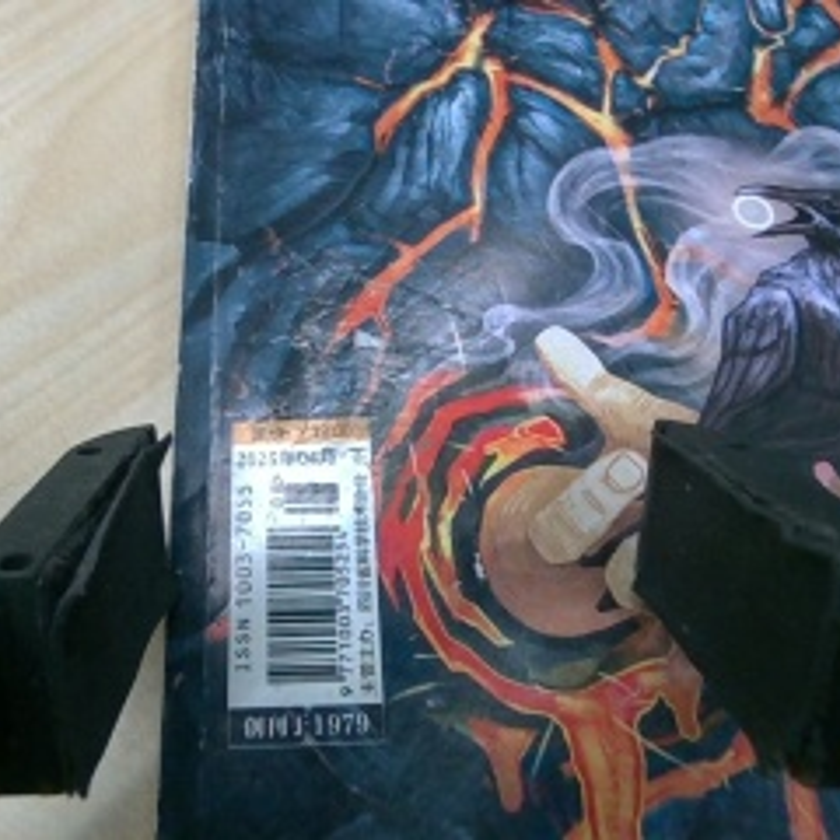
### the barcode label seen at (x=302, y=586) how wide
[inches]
0.7 in

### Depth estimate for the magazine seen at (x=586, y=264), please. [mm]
114 mm

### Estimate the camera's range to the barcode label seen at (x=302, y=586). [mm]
94 mm

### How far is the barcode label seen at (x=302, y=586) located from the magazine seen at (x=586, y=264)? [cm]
6.4 cm

